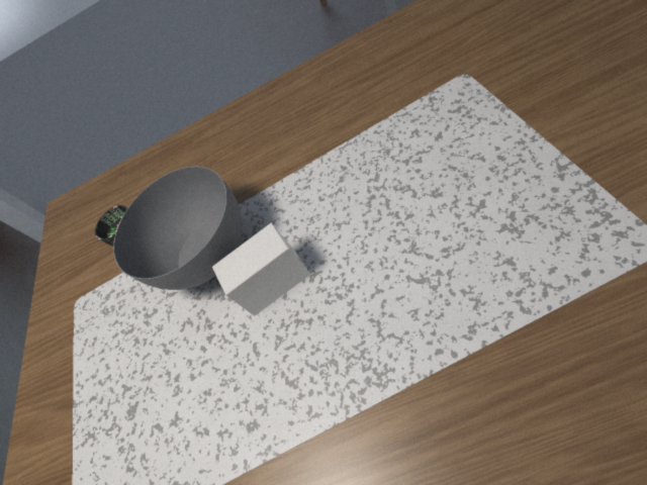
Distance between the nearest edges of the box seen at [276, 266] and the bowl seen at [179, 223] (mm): 7 millimetres
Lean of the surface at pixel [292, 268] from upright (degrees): 0 degrees
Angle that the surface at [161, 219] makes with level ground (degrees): 67 degrees
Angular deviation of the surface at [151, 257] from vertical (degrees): 30 degrees
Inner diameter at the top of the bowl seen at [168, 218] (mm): 160 millimetres
